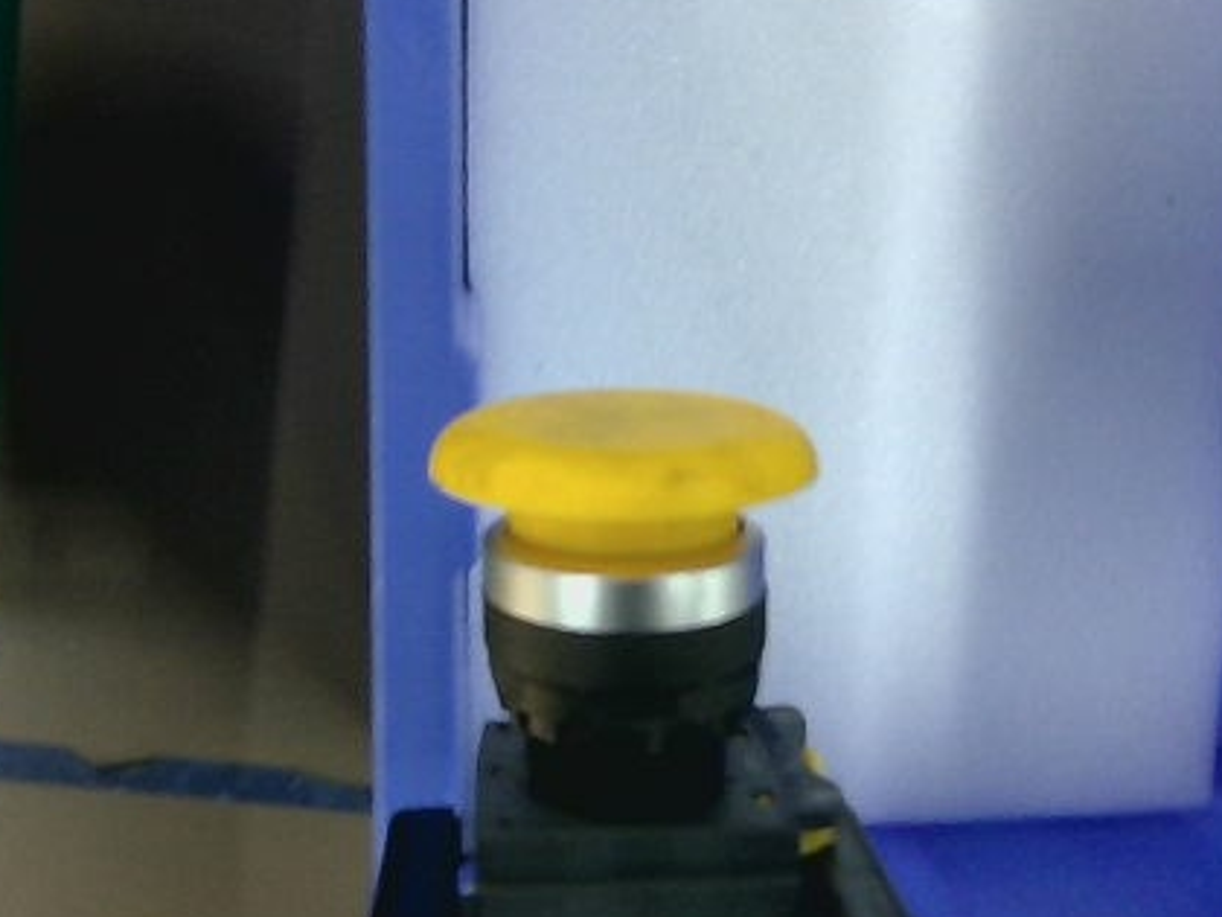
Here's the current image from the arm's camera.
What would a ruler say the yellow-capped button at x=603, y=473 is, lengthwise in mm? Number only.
40

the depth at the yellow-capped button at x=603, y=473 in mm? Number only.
136

